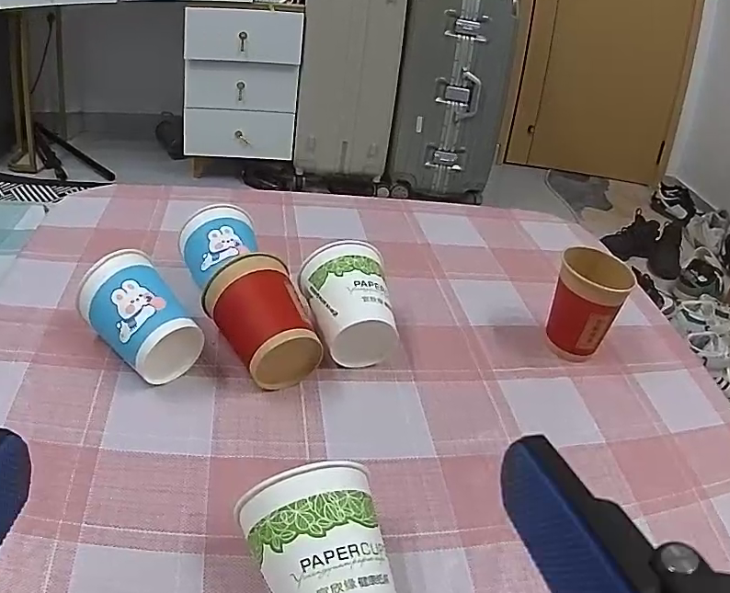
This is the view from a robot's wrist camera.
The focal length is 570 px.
**Who's closer to the camera, the spot at (557, 202) or the spot at (618, 494)?**
the spot at (618, 494)

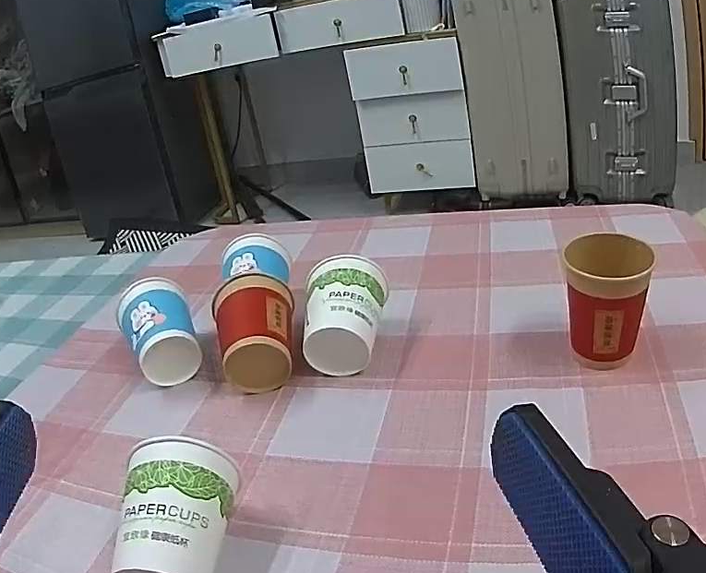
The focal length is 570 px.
**Who's closer to the camera, the spot at (535, 474) or the spot at (590, 180)?**
the spot at (535, 474)

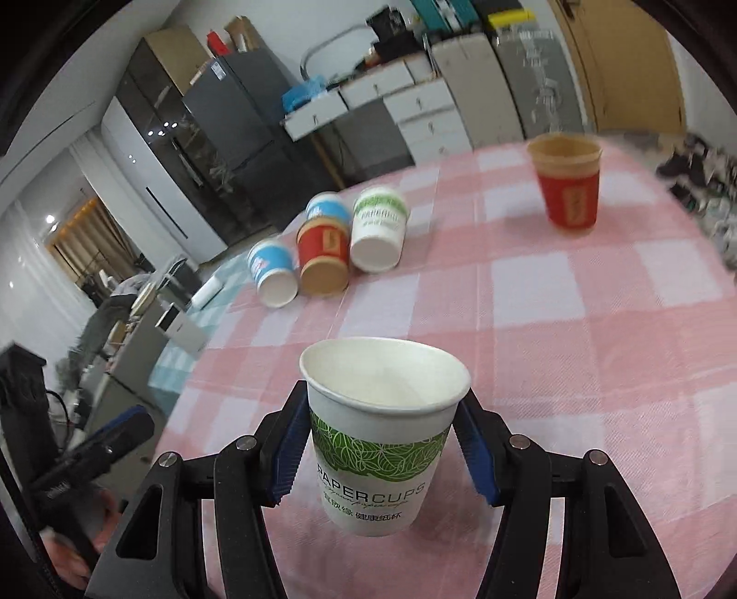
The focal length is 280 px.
**Who's closer to the camera, the spot at (173, 254) or the spot at (603, 273)?**
the spot at (603, 273)

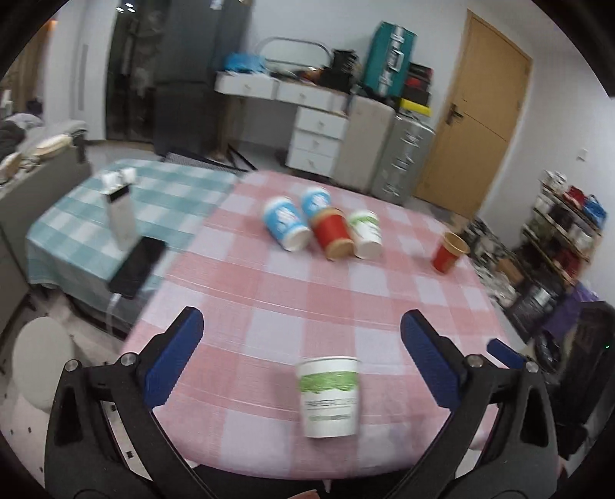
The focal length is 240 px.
**Who's closer to the camera, the spot at (378, 302) or the spot at (298, 108)?**
the spot at (378, 302)

